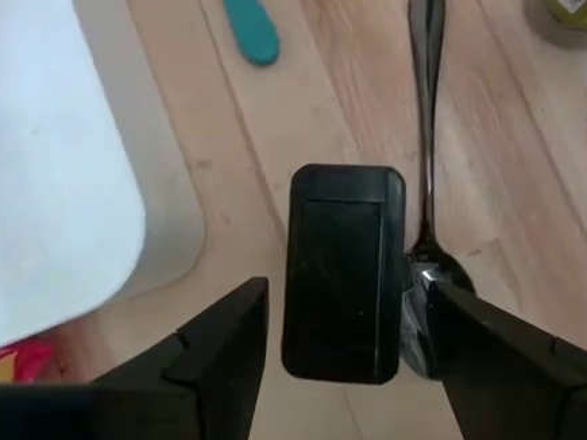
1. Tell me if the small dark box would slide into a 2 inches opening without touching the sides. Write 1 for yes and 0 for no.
1
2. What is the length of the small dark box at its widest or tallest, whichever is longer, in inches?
2.2 inches.
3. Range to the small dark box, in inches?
4.5 inches.
